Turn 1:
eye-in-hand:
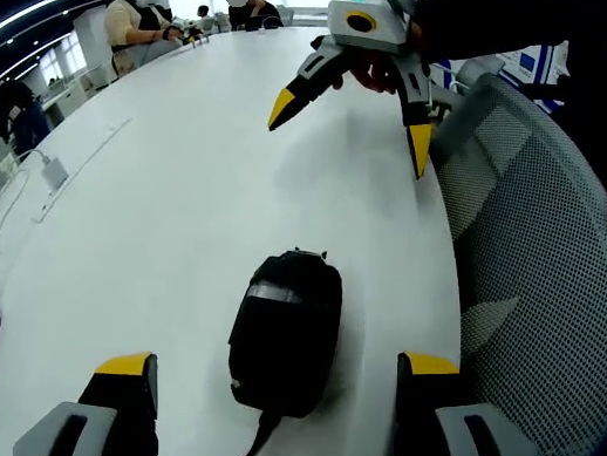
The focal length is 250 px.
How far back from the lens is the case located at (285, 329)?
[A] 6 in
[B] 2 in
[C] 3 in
C
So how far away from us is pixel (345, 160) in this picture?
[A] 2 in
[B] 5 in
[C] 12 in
C
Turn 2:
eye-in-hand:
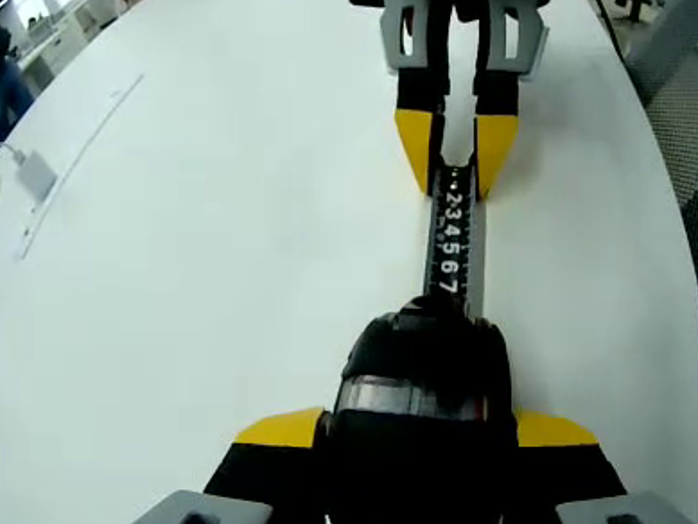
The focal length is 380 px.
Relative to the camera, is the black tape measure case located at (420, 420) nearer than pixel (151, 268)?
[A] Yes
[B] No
A
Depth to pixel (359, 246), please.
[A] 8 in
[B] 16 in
A
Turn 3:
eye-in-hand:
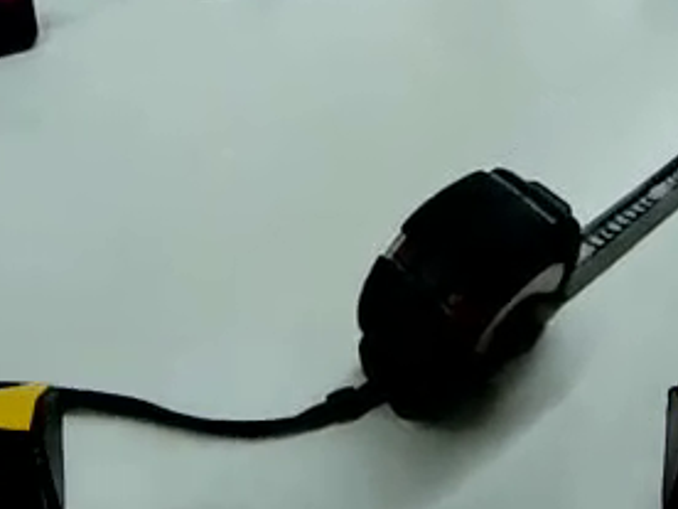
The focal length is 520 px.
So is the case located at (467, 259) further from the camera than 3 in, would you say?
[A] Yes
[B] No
A
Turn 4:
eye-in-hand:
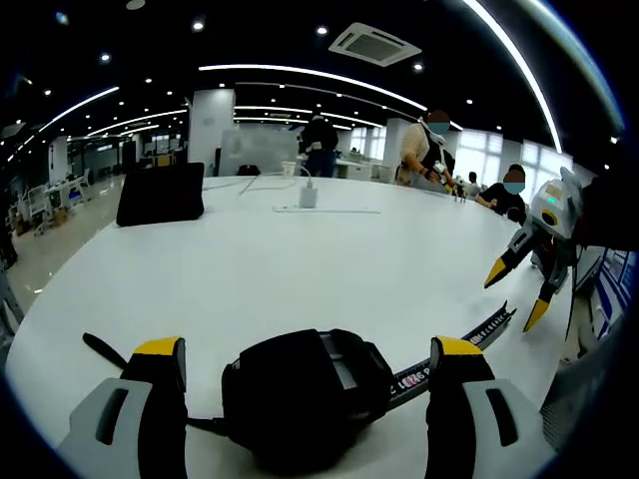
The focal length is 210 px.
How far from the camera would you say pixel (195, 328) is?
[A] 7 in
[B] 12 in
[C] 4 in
A
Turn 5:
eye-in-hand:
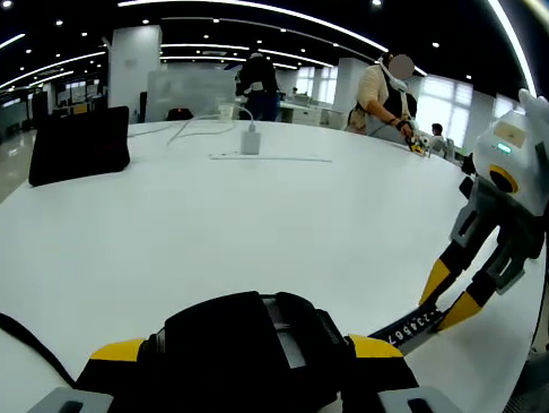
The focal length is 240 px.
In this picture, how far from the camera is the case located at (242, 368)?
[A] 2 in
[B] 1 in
A
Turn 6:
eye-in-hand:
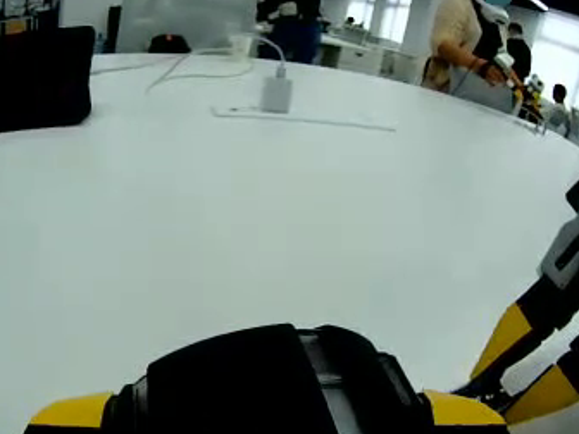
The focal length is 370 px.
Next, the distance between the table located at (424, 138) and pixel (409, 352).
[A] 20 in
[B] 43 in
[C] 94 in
A
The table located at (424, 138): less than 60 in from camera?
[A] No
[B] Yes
B
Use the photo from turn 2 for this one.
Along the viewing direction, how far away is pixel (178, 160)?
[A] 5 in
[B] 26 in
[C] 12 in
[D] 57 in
C
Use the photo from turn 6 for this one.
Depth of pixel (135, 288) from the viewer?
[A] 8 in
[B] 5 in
A
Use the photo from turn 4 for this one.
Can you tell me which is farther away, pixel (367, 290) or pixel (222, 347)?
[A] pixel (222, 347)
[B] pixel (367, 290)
B
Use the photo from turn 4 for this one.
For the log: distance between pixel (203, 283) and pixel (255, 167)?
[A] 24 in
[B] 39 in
B
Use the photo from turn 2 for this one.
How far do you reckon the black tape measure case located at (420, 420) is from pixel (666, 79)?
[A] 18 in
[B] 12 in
B
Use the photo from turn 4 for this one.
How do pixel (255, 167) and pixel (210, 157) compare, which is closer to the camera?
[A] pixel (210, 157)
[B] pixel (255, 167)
B
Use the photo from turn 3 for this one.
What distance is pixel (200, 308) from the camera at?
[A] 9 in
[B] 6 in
A
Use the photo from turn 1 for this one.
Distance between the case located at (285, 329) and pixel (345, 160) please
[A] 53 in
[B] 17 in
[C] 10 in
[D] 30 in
C
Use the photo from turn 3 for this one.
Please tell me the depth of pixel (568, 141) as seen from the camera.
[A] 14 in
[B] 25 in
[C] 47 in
A
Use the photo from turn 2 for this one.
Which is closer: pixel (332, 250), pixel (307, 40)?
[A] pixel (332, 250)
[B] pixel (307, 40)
A
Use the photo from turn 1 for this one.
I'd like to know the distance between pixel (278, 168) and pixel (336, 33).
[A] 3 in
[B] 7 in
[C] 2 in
B
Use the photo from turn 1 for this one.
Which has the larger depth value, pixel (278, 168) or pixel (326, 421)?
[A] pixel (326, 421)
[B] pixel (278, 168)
B
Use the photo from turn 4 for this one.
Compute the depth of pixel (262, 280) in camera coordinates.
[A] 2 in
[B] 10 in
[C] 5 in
B
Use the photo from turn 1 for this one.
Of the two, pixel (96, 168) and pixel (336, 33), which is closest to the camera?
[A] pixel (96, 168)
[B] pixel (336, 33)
B
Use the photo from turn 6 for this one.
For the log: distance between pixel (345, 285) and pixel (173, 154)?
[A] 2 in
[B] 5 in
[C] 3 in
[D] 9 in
D
